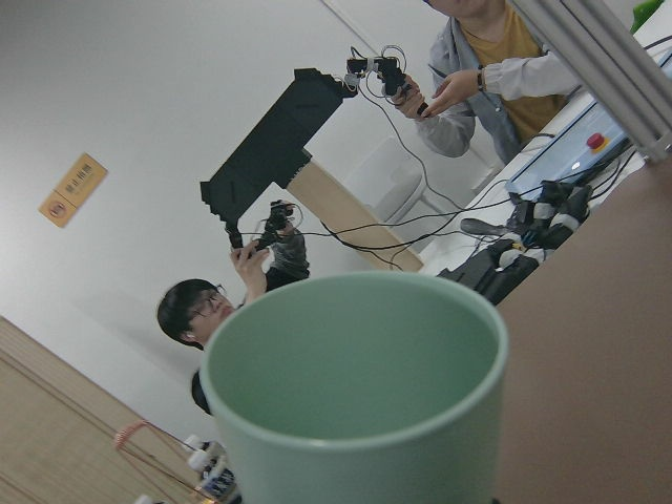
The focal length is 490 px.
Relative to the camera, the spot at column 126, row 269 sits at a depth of 8 feet.
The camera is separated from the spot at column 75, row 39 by 7 feet.
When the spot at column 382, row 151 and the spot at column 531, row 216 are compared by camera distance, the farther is the spot at column 382, row 151.
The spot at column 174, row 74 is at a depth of 8 feet.
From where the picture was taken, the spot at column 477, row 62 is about 5 feet away.
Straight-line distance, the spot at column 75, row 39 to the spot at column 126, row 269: 4 feet.
